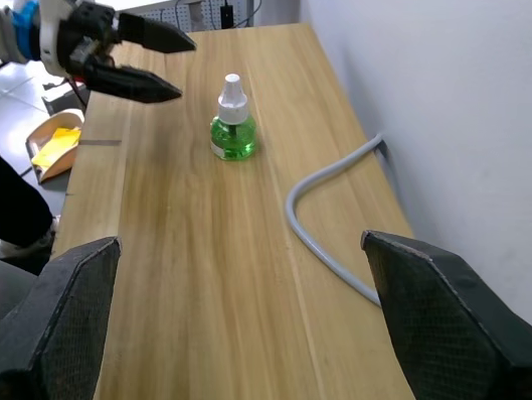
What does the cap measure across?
2.5 centimetres.
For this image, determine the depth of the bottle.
36.6 centimetres.
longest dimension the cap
4.4 centimetres.
